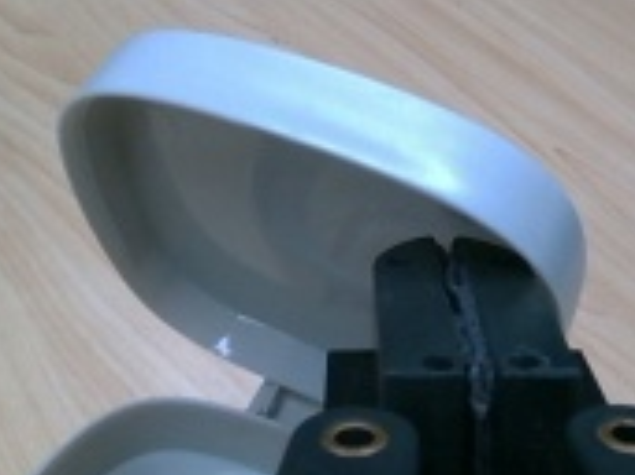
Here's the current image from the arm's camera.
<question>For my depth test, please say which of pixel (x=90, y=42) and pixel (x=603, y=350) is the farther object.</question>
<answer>Pixel (x=90, y=42), I'd say.</answer>
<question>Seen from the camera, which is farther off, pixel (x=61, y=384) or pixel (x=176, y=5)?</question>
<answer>Pixel (x=176, y=5) is the farther one.</answer>
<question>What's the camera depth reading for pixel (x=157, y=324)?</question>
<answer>Roughly 29.4 cm.</answer>
